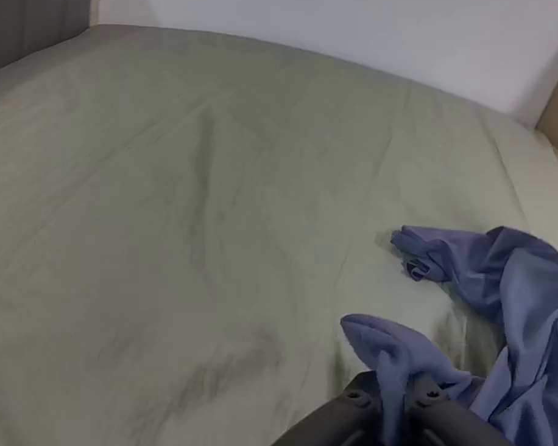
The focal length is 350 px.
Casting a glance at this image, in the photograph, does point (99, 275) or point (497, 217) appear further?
point (497, 217)

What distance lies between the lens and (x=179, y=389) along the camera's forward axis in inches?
7.75

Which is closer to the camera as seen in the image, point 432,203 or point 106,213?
point 106,213

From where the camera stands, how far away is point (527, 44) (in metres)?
0.781

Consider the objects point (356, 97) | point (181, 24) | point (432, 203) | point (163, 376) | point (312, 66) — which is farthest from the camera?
point (181, 24)

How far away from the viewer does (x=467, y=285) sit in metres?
0.267

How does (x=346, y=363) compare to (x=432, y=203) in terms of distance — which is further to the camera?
(x=432, y=203)

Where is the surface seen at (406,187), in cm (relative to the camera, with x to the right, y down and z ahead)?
(15.8, -4.6, 41.1)

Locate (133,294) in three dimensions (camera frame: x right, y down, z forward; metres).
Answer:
(-0.110, 0.051, 0.245)

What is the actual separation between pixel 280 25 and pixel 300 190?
76.8 centimetres

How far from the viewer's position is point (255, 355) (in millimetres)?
221

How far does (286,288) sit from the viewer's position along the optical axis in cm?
26.7

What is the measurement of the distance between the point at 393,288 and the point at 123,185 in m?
0.278

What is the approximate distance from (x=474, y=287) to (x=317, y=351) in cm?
15.2

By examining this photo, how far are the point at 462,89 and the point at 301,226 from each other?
91.2cm

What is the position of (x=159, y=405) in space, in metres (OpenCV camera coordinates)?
(-0.078, 0.106, 0.188)

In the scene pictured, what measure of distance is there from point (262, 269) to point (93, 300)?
0.135m

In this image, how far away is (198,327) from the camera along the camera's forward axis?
232 mm

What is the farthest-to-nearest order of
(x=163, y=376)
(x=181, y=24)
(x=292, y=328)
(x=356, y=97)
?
(x=181, y=24)
(x=356, y=97)
(x=292, y=328)
(x=163, y=376)

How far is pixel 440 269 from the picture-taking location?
0.935 ft

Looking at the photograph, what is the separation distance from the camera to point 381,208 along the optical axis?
0.365 metres

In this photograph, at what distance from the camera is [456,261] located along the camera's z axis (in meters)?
0.276

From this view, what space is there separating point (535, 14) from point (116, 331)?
3.986 feet
